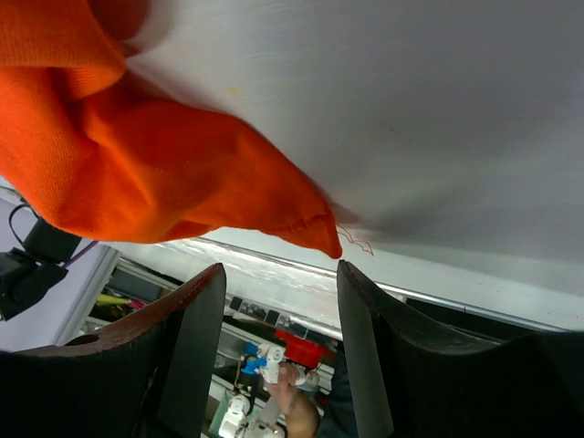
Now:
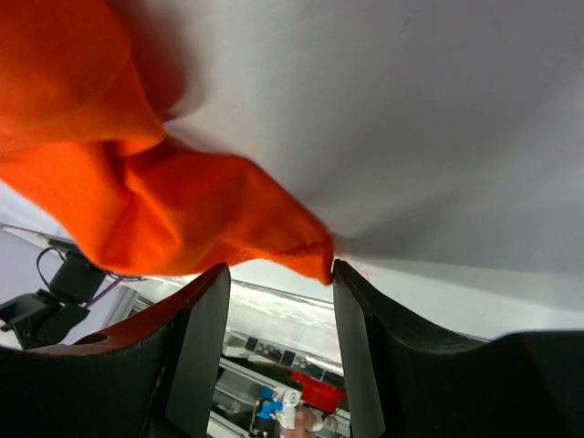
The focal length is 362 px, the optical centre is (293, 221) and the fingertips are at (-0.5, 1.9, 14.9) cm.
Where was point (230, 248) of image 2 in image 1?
[215, 216]
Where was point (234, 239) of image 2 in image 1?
[221, 206]
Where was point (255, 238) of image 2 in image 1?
[245, 207]
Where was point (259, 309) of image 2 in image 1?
[243, 271]
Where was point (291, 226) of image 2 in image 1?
[289, 196]
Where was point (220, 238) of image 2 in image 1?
[203, 204]
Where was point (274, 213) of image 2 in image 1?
[269, 180]
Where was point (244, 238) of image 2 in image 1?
[232, 206]
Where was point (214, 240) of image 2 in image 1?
[197, 206]
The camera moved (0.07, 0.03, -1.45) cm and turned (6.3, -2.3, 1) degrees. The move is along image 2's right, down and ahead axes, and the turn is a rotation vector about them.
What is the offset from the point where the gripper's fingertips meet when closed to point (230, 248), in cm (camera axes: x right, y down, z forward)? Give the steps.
In image 1: (215, 216)
Lens distortion: small
With the camera's turn undone = (215, 216) rotated by (-6.3, 2.3, -1) degrees = (230, 257)
Shift in y = 257 - 248 = 9 px, too small to triangulate
Depth by eye ~ 15.3 cm
Right of the camera = (x - centre x) * depth / focal length = (230 - 293) * 15.3 / 362 = -2.7 cm
Down from the camera = (y - centre y) * depth / focal length = (248 - 221) * 15.3 / 362 = 1.1 cm
Offset = (right, down, depth) - fingertips = (-2.7, 1.1, 15.3) - (-0.5, 1.9, 14.9) = (-2.2, -0.8, 0.4) cm
Is that point where the fingertips would close? maybe
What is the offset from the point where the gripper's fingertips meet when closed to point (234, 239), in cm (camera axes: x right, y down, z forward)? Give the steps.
In image 1: (221, 206)
Lens distortion: small
With the camera's turn undone = (221, 206) rotated by (-6.3, 2.3, -1) degrees = (236, 247)
Shift in y = 247 - 239 = 8 px, too small to triangulate
Depth by eye ~ 13.8 cm
Right of the camera = (x - centre x) * depth / focal length = (234 - 293) * 13.8 / 362 = -2.2 cm
Down from the camera = (y - centre y) * depth / focal length = (239 - 221) * 13.8 / 362 = 0.7 cm
Offset = (right, down, depth) - fingertips = (-2.2, 0.7, 13.8) - (-0.5, 1.9, 14.9) = (-1.7, -1.2, -1.1) cm
Is that point where the fingertips would close? maybe
